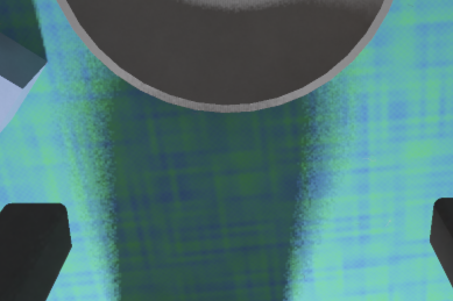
Lining up with the bowl @ (225,2) — what's the left/right and up/down move for the gripper?
left: 0.9 cm, up: 1.3 cm
By how much, and which way, is the point at (446,40) off to the side of the gripper?
right: 7.8 cm
By how much, and which way, is the point at (402,242) off to the side of the gripper?
right: 6.9 cm
How deep is the bowl @ (225,2) relative to the fingertips, in the gripper's pointing direction?
13.8 cm
How much approach distance remains between the fingertips and the point at (446,40)?
14.3 cm
What up/down adjustment of the end effector, in its own frame, centers it on the point at (402,242)?
down: 10.0 cm
